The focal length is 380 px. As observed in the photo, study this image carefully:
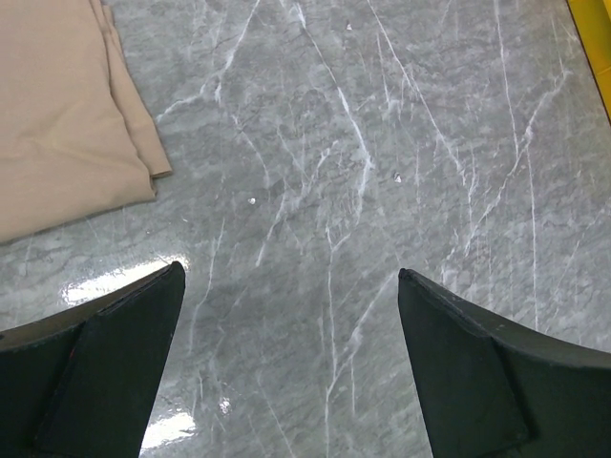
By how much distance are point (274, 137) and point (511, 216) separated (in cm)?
32.7

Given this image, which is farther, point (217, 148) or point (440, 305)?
point (217, 148)

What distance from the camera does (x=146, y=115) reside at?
35.2cm

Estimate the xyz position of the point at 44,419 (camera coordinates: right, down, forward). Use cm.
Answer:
(-5.0, 3.6, 7.2)

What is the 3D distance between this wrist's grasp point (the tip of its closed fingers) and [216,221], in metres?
0.24

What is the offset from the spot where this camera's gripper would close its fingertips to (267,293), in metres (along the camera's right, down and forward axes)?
(-0.031, 0.045, 0.227)

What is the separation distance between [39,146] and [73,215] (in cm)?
6.2

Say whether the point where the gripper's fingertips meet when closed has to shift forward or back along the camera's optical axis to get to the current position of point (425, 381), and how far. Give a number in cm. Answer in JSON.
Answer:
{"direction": "back", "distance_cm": 3.1}

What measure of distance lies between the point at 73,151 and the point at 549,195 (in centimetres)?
57.6

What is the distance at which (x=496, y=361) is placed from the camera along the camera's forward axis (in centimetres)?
7.3

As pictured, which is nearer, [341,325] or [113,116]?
[113,116]

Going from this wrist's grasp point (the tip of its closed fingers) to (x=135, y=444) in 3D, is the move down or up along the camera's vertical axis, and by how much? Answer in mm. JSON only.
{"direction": "down", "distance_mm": 45}

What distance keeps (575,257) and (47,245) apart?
0.63 m

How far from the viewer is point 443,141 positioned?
0.47m

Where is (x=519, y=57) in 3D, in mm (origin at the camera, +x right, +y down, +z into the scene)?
(314, -253, 538)

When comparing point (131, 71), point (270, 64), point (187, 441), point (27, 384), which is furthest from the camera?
point (270, 64)

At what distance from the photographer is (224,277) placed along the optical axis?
1.199 feet

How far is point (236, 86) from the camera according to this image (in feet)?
1.30

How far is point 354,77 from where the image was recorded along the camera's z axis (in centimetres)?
44.5

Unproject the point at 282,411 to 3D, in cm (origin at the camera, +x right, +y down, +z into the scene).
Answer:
(-2.2, 17.7, 36.4)

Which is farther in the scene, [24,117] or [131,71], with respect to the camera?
[131,71]

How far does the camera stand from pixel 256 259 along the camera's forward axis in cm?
37.8

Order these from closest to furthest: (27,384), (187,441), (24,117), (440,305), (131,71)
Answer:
(27,384) < (440,305) < (24,117) < (187,441) < (131,71)

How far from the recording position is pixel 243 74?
15.83 inches

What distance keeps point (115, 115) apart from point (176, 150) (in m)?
0.06

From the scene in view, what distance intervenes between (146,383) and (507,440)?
100 millimetres

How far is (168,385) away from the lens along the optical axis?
1.103 feet
